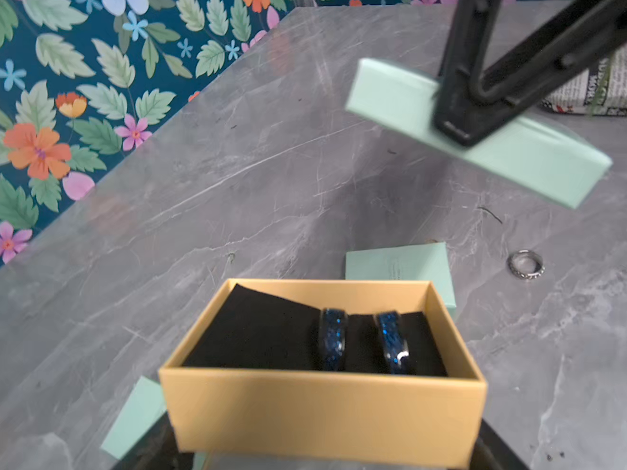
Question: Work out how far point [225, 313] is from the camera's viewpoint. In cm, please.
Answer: 11.0 cm

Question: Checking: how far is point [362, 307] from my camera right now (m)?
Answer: 0.117 m

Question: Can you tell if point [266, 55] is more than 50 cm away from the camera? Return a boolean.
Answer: true

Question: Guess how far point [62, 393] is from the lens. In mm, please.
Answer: 309 mm

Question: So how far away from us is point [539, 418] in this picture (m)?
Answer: 0.190 m

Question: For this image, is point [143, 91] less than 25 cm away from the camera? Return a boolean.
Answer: false

